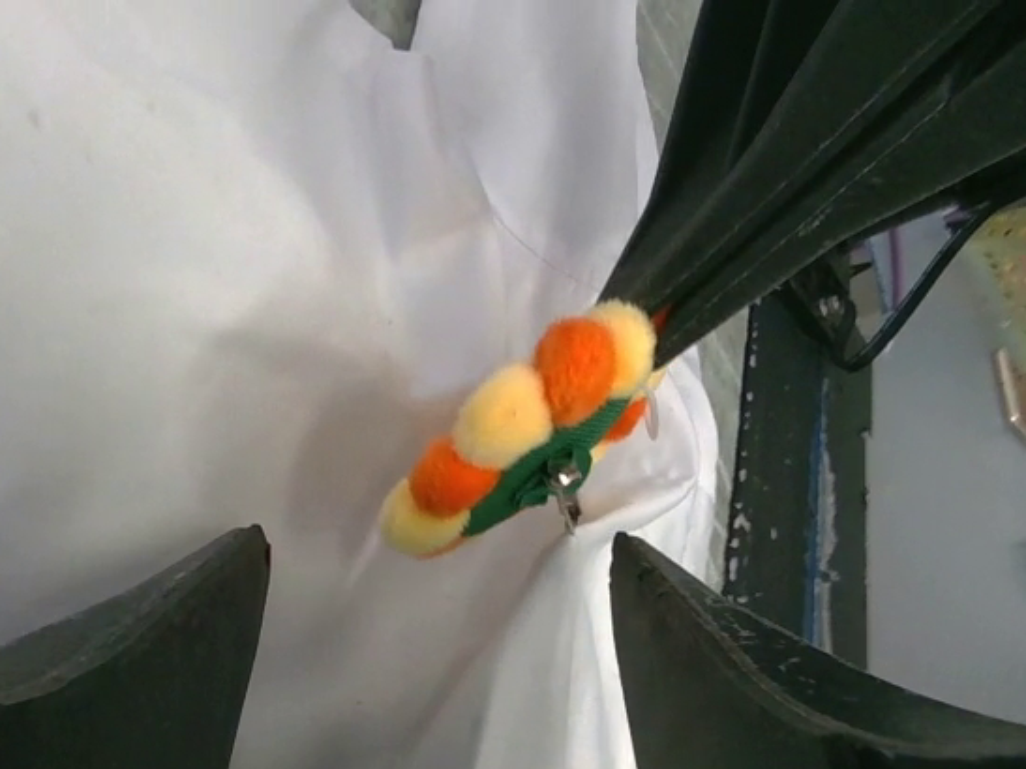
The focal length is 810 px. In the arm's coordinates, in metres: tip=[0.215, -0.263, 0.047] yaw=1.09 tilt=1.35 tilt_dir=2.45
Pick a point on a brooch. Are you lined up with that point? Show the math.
Brooch: at (529, 428)
Going straight down, the gripper lands at: (435, 549)
Gap right in the picture ≈ -0.008 m (measured parallel to the ground, though from here the point appears right of the landing spot)
Gap up in the picture ≈ 0.011 m
Picture right, in the arm's axes = (cos(yaw), sin(yaw)) = (cos(1.09), sin(1.09)) = (0.462, 0.887)
Picture up, in the arm's axes = (-sin(yaw), cos(yaw)) = (-0.887, 0.462)
Move = gap right × picture right + gap up × picture up = -0.008 × (0.462, 0.887) + 0.011 × (-0.887, 0.462) = (-0.013, -0.002) m
Target = tip + move = (0.215, -0.263) + (-0.013, -0.002) = (0.202, -0.265) m
Length of the move = √((-0.013)² + (-0.002)²) = 0.013 m
Lined up (within 0.02 m)? 0.013 < 0.02, so yes
